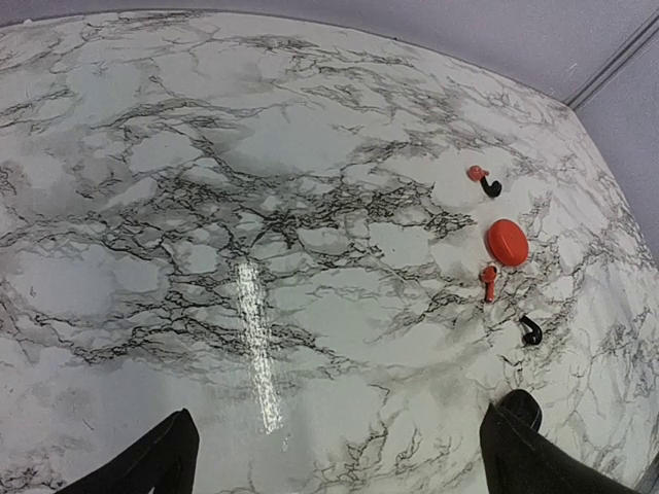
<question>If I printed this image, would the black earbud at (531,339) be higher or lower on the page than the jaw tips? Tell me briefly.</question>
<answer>In the image, the black earbud at (531,339) appears higher than the jaw tips.</answer>
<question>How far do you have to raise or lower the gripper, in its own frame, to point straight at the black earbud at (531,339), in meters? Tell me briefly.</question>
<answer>You'd move 0.101 m down.</answer>
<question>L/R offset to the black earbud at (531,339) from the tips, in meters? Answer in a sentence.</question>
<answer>The left/right gap between the gripper fingers and the black earbud at (531,339) measures 0.180 m to the right.</answer>
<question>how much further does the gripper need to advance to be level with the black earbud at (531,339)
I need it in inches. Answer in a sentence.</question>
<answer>The forward offset of the black earbud at (531,339) from the gripper's fingertips along the gripper's axis is 6.3 in.</answer>
